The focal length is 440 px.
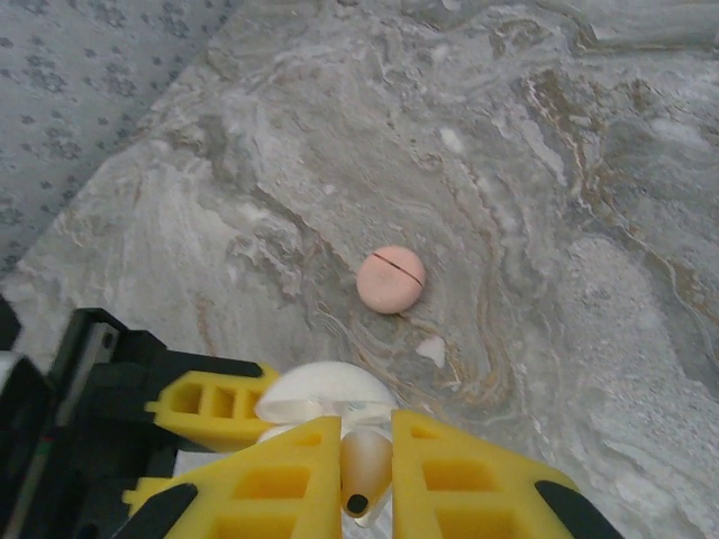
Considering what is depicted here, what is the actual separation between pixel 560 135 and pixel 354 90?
21.0cm

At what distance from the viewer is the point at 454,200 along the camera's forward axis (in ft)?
1.110

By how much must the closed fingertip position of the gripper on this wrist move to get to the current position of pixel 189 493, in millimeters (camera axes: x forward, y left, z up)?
(-31, 26, 4)

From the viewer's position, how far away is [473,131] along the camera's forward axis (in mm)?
360

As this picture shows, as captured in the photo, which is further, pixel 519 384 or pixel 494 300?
pixel 494 300

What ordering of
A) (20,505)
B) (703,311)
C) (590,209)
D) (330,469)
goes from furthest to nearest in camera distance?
(590,209), (703,311), (20,505), (330,469)

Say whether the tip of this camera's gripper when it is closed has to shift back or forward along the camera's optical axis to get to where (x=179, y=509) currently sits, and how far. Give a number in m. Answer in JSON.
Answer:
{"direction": "back", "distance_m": 0.035}

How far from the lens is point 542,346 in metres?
0.268

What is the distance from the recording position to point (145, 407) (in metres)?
0.145

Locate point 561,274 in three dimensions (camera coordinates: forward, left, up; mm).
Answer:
(282, -129, -3)

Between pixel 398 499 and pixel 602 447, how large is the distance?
0.724 feet

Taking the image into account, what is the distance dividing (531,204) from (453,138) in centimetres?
9.4

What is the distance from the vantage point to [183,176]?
493 mm

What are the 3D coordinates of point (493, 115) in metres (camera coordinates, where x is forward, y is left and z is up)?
(0.359, -0.109, 0.127)

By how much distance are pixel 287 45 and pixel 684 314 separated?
0.493 metres

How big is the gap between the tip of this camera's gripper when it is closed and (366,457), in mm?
6

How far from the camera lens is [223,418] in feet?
0.490

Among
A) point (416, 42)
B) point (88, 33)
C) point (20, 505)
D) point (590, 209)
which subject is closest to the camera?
point (20, 505)

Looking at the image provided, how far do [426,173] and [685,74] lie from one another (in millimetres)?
193

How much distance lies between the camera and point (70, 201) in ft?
2.042

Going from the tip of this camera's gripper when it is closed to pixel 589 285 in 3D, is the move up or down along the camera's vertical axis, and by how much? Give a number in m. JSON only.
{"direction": "up", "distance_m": 0.026}

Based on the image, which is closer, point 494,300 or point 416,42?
point 494,300

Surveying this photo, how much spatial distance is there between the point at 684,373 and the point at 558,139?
18.0 cm

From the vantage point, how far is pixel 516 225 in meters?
0.309

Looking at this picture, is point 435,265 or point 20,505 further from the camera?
point 435,265

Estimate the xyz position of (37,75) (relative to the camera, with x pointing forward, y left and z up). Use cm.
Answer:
(53.7, 40.0, 24.0)

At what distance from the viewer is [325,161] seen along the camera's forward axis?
0.414 m
